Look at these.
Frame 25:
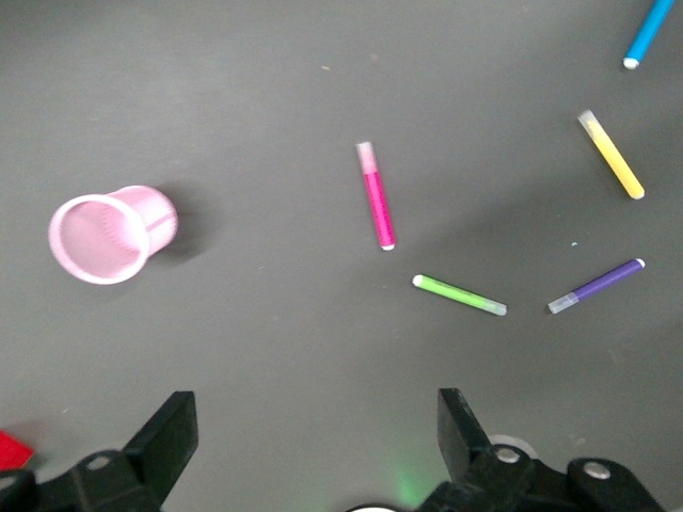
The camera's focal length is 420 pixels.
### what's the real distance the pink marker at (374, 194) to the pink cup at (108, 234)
31.6 cm

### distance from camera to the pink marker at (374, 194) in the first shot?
49.2 cm

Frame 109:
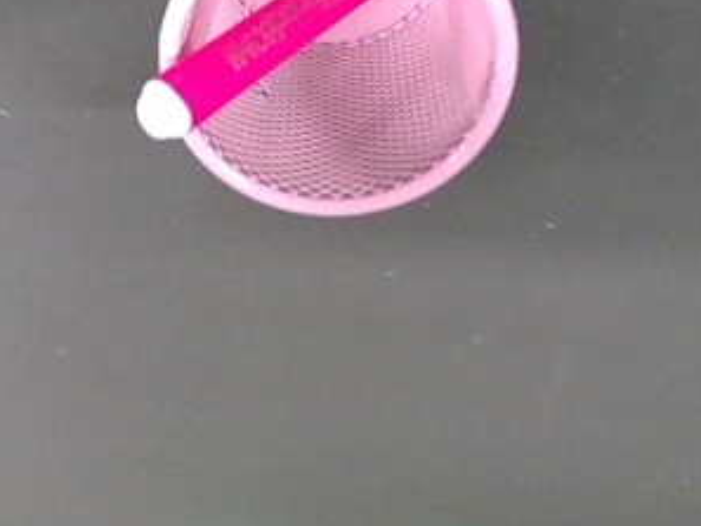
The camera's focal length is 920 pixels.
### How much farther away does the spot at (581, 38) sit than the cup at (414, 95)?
5.0 cm

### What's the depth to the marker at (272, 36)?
24.1 cm

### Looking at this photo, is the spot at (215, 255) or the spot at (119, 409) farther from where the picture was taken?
the spot at (119, 409)

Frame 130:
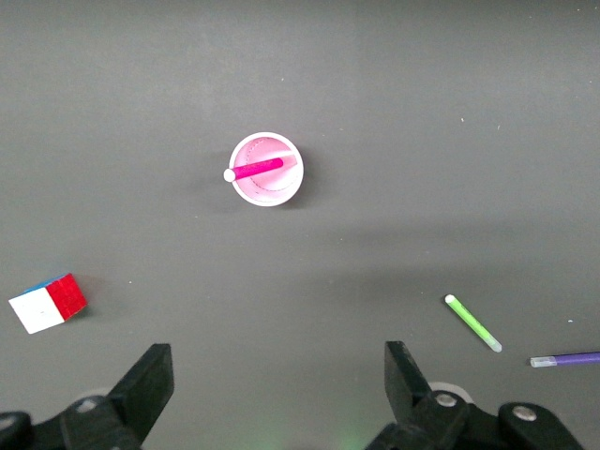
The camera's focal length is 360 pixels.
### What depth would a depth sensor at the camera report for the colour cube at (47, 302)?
53.0 cm

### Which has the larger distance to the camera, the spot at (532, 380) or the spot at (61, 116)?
the spot at (532, 380)

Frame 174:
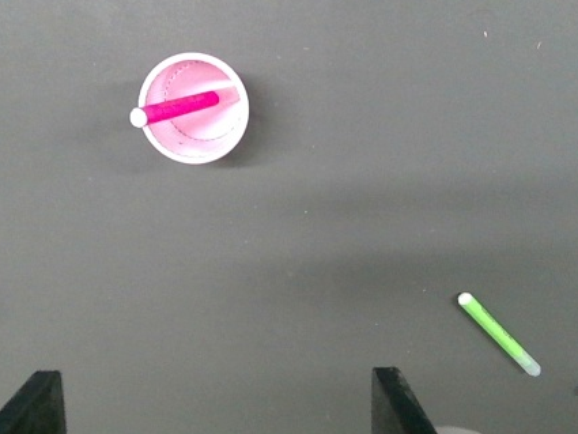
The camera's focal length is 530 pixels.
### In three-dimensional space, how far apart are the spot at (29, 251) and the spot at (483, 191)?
48.5 cm

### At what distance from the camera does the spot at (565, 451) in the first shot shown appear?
63.5 cm

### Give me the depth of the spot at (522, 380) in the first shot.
59.1 cm

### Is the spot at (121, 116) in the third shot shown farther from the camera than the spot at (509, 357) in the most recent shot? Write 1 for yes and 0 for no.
0

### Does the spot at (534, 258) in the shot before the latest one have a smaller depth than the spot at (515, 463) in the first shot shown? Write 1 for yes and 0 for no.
0

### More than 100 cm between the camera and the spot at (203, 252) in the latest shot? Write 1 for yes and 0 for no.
0

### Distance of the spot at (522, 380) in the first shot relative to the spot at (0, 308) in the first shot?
70.2 cm

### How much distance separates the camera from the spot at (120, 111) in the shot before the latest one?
52.1 cm

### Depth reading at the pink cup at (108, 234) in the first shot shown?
48.2 cm

